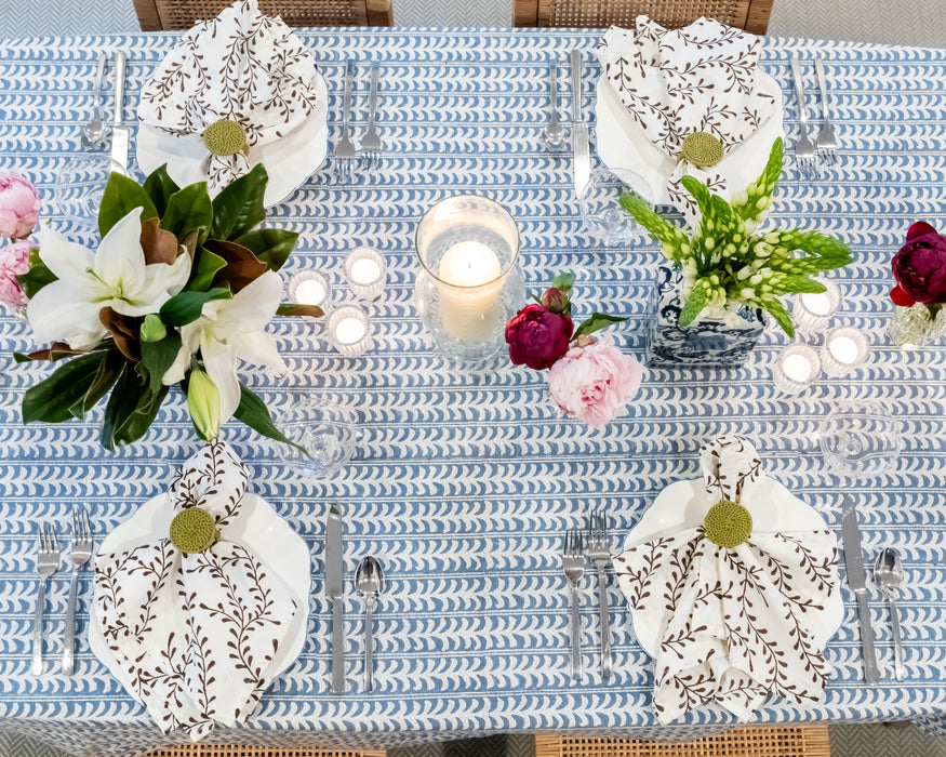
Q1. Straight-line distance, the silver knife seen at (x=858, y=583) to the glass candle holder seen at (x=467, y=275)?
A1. 0.62 meters.

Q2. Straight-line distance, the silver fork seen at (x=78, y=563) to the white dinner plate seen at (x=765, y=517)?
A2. 0.86 meters.

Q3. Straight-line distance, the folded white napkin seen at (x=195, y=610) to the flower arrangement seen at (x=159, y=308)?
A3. 0.41 meters.

